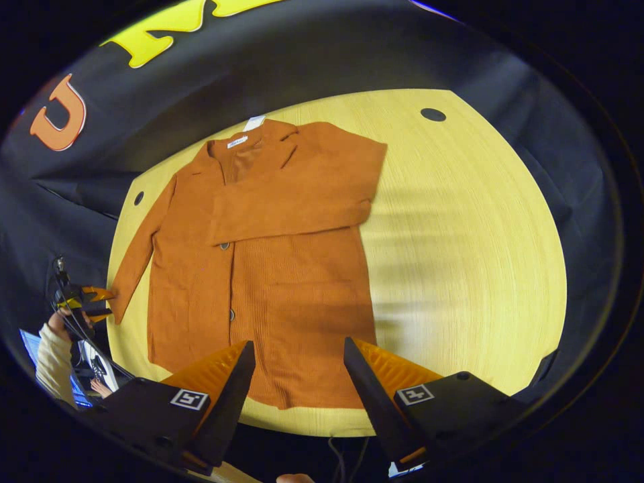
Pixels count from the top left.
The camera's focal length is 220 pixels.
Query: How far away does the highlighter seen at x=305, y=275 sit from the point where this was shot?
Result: not visible
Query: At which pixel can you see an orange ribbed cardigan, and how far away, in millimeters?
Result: x=269, y=268, 296 mm
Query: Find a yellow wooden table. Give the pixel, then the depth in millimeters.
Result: x=471, y=255, 247 mm
